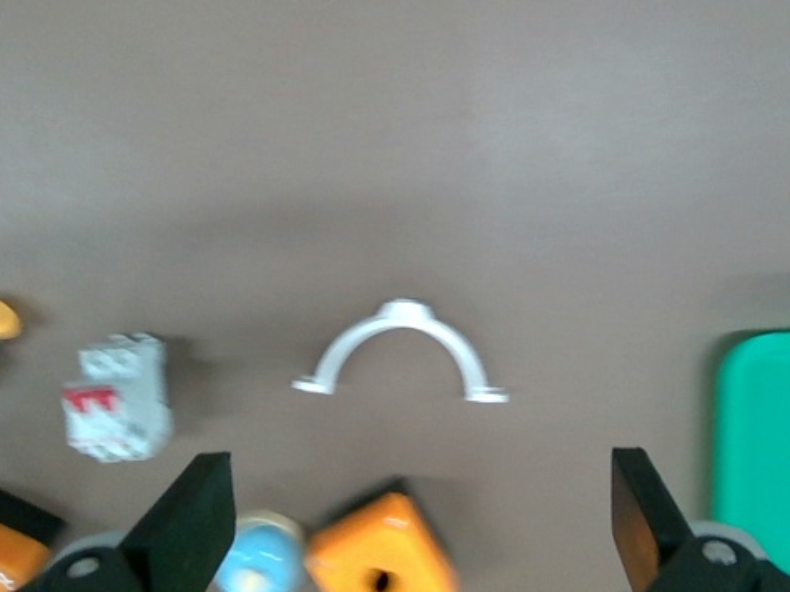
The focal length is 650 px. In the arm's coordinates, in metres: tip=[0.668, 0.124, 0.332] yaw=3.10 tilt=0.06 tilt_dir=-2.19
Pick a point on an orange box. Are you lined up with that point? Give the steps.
Orange box: at (381, 576)
Going straight down, the gripper lands at: (433, 275)
Error right in the picture ≈ -0.040 m
Error up in the picture ≈ -0.211 m
Picture right, in the arm's axes = (cos(yaw), sin(yaw)) = (cos(3.10), sin(3.10)) = (-0.999, 0.042)
Picture up, in the arm's axes = (-sin(yaw), cos(yaw)) = (-0.042, -0.999)
Move = error right × picture right + error up × picture up = -0.040 × (-0.999, 0.042) + (-0.211) × (-0.042, -0.999) = (0.049, 0.209) m
New position = tip + move = (0.668, 0.124) + (0.049, 0.209) = (0.717, 0.333) m
Length of the move = √(0.049² + 0.209²) = 0.215 m
Lined up (within 0.02 m)? 0.215 ≥ 0.02, so no
